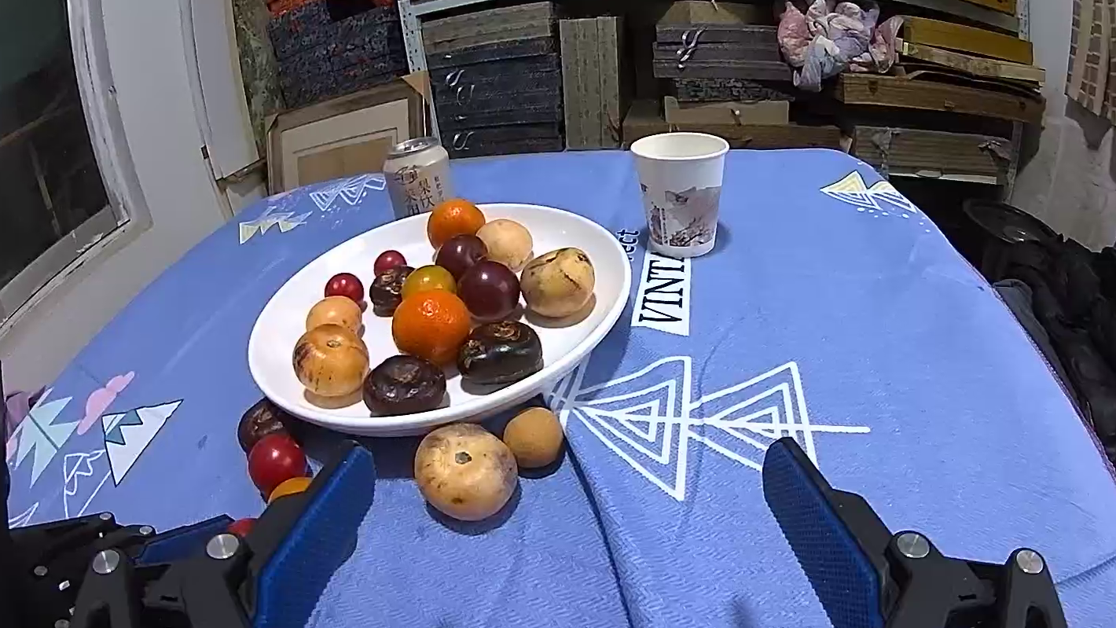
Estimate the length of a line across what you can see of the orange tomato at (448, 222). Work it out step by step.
True size ≈ 4.3 cm
Edges: (428, 230), (479, 210)
Size in the image = √((479 - 428)² + (230 - 210)²) = 55 px
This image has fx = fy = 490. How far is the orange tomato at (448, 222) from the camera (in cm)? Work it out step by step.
Depth = focal length · true size / size in the image = 490 · 4.3 / 55 = 38.3 cm
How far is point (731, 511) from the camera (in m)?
0.18
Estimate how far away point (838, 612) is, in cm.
6.5
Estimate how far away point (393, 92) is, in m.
1.26
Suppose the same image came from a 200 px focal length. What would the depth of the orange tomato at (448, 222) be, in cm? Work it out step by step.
Depth = focal length · true size / size in the image = 200 · 4.3 / 55 = 15.6 cm
